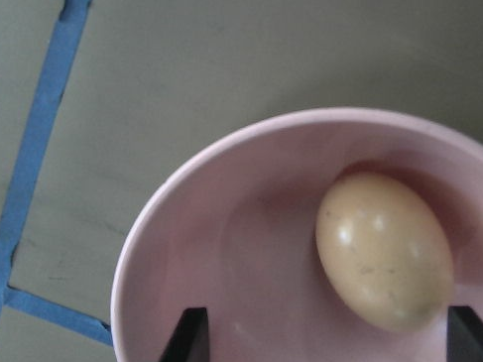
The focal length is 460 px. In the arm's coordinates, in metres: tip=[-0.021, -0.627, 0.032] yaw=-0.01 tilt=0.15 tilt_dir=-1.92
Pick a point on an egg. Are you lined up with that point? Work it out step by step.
Egg: pixel (381, 239)
Going straight down, the gripper lands at: (324, 293)
Error right in the picture: about 0.018 m
Error up in the picture: about 0.034 m
Picture right, in the arm's axes = (cos(yaw), sin(yaw)) = (cos(-0.01), sin(-0.01)) = (1.000, -0.010)
Picture up, in the arm's axes = (-sin(yaw), cos(yaw)) = (0.010, 1.000)
Move = error right * picture right + error up * picture up = 0.018 * (1.000, -0.010) + 0.034 * (0.010, 1.000) = (0.018, 0.034) m
New position = tip + move = (-0.021, -0.627) + (0.018, 0.034) = (-0.003, -0.593) m
Length of the move = sqrt(0.018^2 + 0.034^2) = 0.038 m
Lined up (within 0.02 m)? 0.038 >= 0.02, so no
